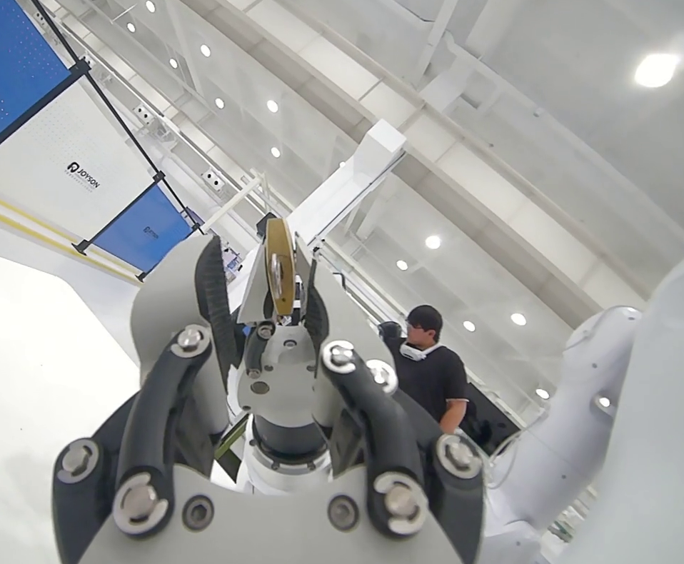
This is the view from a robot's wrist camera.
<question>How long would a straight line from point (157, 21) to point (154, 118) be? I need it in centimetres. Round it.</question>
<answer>187 cm</answer>
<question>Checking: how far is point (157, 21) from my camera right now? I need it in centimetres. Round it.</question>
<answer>601 cm</answer>
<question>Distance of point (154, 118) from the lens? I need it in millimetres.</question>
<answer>6516 mm</answer>
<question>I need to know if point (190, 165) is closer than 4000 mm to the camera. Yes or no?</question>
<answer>No</answer>
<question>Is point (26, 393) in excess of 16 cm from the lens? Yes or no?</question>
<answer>Yes</answer>
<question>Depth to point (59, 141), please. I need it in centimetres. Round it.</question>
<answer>210 cm</answer>
